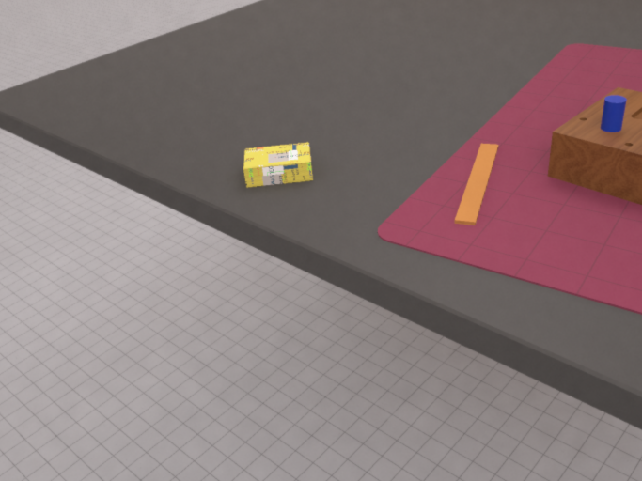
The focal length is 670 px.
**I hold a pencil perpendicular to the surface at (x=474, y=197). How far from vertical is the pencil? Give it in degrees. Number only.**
0

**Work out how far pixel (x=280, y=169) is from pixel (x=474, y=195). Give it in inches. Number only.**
6.8

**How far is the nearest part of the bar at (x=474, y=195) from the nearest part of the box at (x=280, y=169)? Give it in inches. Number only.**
5.4

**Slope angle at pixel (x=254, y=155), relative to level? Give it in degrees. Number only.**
0

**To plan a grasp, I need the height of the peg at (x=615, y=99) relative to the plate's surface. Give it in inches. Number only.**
1.0

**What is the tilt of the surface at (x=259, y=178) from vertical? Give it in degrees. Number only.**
0

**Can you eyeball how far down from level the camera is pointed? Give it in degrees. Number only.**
33

